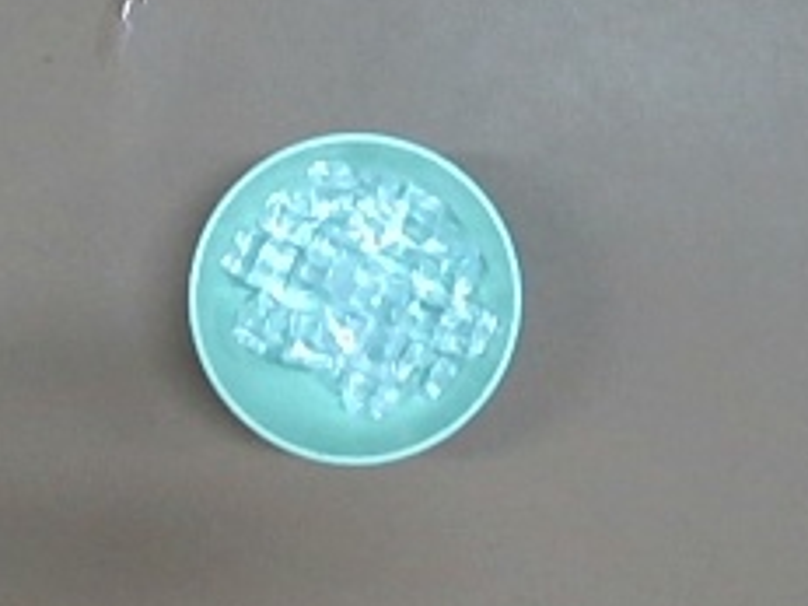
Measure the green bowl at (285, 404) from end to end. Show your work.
Actual size ≈ 13.7 cm
Endpoints: (355, 134), (355, 464)
Apparent size = 464 - 134 = 330 px
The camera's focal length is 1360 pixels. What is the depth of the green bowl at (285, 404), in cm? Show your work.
Distance = focal length * actual size / apparent size = 1360 * 13.7 / 330 = 56.5 cm
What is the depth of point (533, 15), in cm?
58.5
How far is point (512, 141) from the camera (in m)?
0.592
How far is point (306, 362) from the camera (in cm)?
58.2
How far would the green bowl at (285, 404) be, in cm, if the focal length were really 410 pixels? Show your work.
Distance = focal length * actual size / apparent size = 410 * 13.7 / 330 = 17.0 cm
